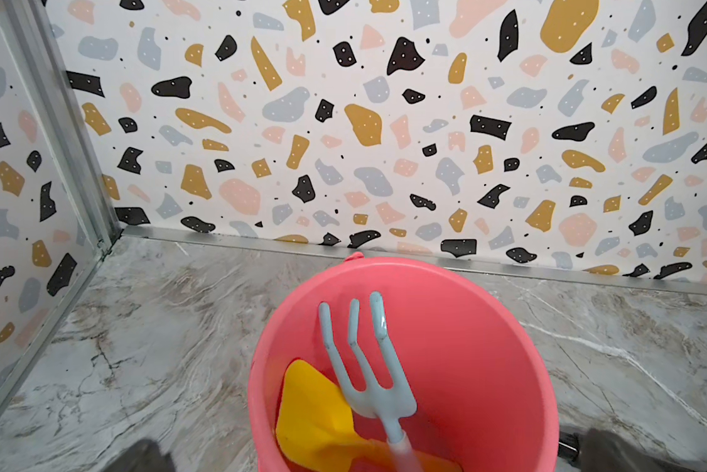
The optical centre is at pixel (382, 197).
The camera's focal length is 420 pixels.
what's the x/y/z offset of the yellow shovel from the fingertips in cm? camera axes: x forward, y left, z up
[23.9, 4.6, -11.5]

